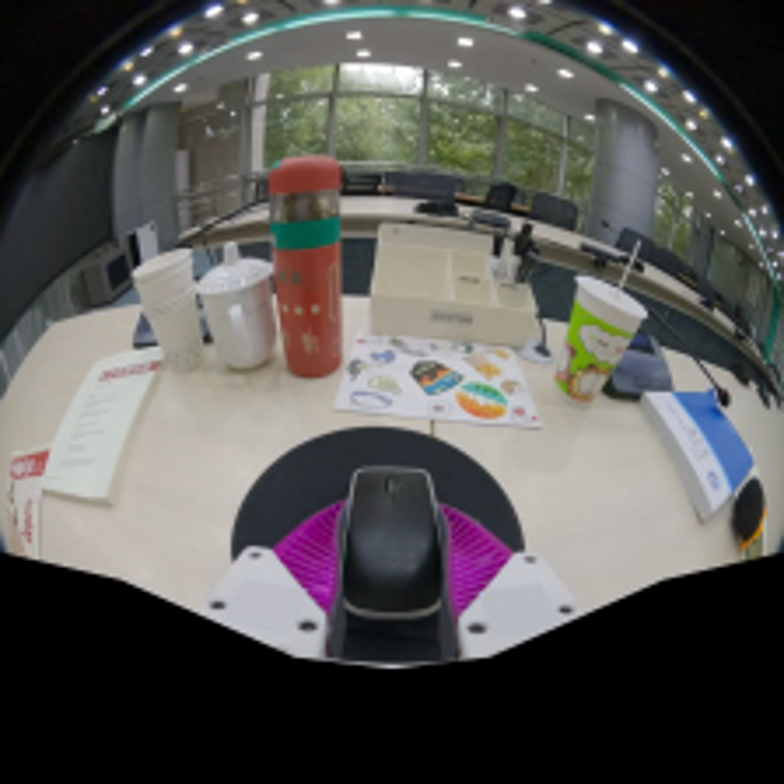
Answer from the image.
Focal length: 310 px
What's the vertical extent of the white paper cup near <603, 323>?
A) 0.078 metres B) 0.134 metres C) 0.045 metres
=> B
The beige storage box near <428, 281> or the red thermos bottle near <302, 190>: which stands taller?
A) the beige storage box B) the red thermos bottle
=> B
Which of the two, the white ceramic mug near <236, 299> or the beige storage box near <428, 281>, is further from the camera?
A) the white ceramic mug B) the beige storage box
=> B
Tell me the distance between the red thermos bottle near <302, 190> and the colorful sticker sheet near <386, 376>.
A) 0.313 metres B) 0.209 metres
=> B
